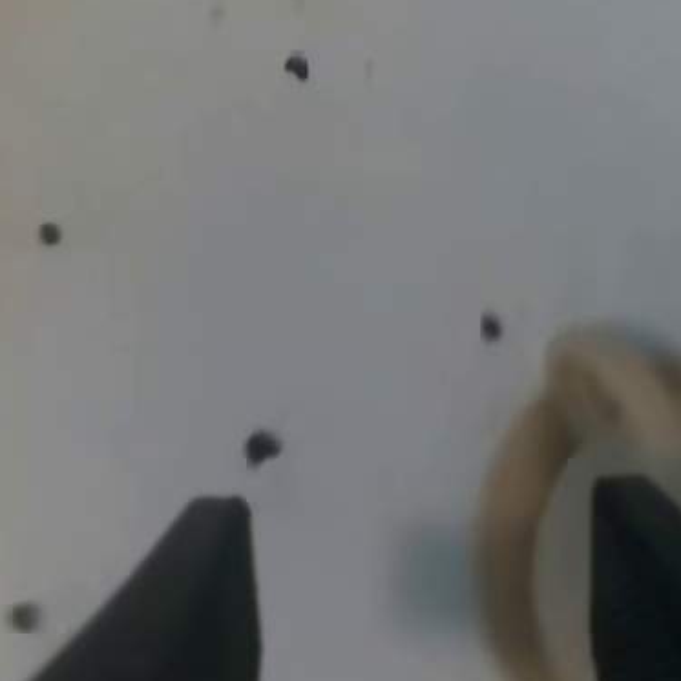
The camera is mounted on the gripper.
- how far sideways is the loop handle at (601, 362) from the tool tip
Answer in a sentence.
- In the left-right direction, the loop handle at (601, 362) is displaced from the claw by 7 cm to the right.
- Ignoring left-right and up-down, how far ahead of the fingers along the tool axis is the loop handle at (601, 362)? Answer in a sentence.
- Measured along the approach axis, the fingertips are short of the loop handle at (601, 362) by 17 cm.
